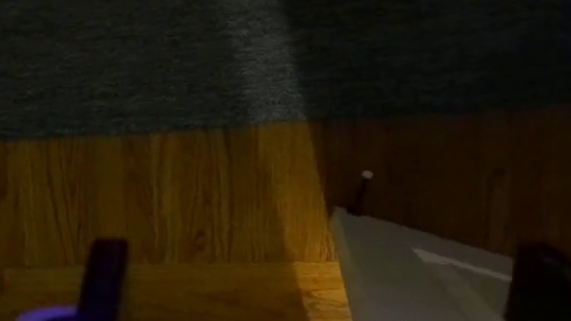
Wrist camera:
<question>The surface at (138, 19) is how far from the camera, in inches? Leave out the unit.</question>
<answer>48.8</answer>
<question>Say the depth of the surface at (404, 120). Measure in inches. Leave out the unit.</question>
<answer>49.3</answer>
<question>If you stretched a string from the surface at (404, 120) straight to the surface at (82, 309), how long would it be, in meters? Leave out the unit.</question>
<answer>1.159</answer>
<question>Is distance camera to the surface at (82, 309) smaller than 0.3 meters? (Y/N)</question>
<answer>Y</answer>
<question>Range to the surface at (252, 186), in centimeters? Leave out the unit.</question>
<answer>127.1</answer>
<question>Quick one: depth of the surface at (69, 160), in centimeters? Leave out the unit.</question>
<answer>127.1</answer>
